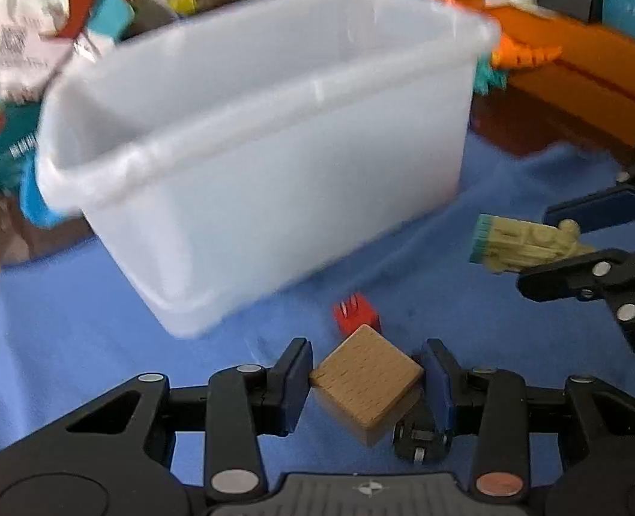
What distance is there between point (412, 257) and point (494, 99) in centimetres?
25.9

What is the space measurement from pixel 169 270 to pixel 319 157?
99 mm

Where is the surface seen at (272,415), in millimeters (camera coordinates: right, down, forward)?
(-11, 37, 101)

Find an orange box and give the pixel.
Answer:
(577,74)

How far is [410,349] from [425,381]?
0.116m

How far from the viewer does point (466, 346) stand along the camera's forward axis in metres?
0.244

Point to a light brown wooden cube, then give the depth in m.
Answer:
[367,383], 0.135 m

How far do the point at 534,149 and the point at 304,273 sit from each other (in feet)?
0.806

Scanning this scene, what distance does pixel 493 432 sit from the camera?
71 millimetres

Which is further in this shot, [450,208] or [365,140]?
[450,208]

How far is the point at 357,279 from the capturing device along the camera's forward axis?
0.286 m

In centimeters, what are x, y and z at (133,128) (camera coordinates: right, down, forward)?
(-14.6, -9.9, 32.0)

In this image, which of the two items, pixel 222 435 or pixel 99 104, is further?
pixel 99 104

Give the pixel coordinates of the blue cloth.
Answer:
[66,338]

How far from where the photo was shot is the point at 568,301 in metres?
0.250

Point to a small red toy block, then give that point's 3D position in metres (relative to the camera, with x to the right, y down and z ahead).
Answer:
[358,311], at (0.022, 0.030, 0.249)

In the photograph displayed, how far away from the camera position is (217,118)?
0.180m

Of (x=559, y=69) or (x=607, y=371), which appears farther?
(x=559, y=69)

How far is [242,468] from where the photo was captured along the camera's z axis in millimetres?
66

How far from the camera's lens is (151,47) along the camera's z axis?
29.1 cm

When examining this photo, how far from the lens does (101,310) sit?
301 mm
